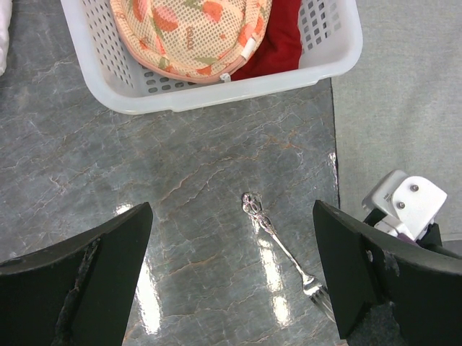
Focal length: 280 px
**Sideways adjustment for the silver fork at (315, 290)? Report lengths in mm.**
108 mm right.

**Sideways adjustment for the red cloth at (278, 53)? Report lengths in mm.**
51 mm right.

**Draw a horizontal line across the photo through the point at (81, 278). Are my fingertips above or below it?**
Above.

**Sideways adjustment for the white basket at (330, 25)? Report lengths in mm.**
105 mm right.

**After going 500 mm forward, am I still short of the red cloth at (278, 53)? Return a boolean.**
False

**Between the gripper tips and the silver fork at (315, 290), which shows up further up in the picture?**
The gripper tips.

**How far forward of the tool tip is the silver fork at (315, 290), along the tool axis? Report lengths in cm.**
Approx. 3.8 cm.

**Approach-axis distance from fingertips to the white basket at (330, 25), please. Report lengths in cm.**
Approx. 23.3 cm.

